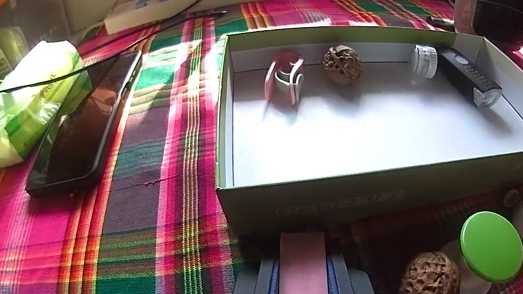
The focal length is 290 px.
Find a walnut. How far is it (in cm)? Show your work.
Pixel: (342, 65)
Edge pixels: (324, 71), (359, 60)
Size in the image = sqrt((359 - 324)^2 + (71 - 60)^2) = 37 px
Physical size: about 2.5 cm
Depth = focal length * physical size / size in the image = 290 * 2.5 / 37 = 19.6 cm
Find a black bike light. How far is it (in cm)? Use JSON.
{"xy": [469, 80], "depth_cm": 19.0}
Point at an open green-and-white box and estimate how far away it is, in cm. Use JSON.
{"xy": [396, 178], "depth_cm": 11.5}
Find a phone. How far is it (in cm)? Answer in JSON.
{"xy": [81, 127], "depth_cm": 17.3}
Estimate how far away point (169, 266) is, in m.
0.122
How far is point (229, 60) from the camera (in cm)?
19.1
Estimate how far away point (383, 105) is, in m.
0.192
